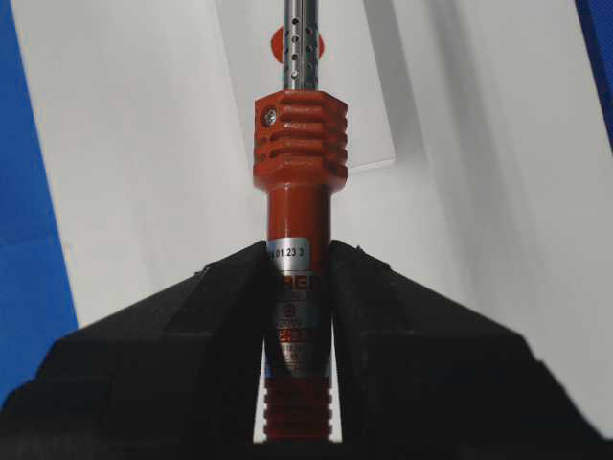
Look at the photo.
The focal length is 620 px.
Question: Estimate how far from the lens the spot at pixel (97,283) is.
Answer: 10.3 in.

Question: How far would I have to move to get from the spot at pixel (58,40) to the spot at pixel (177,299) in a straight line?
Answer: 8.3 in.

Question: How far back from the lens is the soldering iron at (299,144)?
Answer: 5.8 in.

